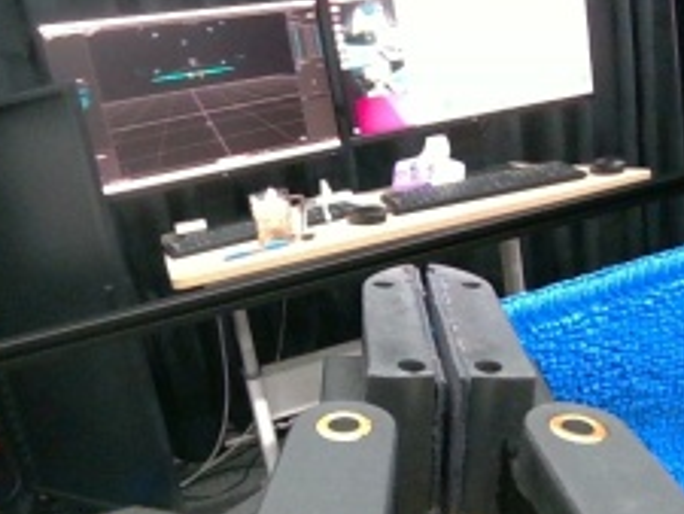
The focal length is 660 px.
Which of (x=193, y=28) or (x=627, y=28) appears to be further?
(x=627, y=28)

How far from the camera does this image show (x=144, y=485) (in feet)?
4.980

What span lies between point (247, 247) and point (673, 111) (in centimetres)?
178.3

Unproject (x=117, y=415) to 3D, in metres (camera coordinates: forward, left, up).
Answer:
(1.497, 0.514, -0.362)

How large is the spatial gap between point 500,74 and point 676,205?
119.4 cm

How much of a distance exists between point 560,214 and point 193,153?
2.611 feet

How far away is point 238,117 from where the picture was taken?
150.7cm

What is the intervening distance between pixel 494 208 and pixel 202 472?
1.179 metres

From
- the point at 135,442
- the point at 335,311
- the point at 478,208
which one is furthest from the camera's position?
the point at 335,311

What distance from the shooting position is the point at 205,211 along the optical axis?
6.073 feet

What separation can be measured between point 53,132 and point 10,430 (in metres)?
0.872

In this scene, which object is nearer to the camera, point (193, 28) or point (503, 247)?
point (193, 28)

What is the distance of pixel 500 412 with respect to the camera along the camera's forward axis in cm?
8.0

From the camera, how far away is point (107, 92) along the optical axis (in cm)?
138.7

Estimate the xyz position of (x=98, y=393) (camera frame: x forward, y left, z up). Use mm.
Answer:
(1515, 561, -317)

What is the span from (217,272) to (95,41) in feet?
1.956

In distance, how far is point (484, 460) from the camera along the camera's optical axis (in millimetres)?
81

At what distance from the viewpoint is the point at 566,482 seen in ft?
0.206

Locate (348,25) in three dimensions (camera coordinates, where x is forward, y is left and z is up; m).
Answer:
(1.560, -0.015, 0.538)

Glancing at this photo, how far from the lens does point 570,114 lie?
2227 mm

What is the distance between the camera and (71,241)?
1420 mm

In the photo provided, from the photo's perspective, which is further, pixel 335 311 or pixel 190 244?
pixel 335 311

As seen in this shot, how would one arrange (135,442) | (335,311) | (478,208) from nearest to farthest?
(478,208) → (135,442) → (335,311)
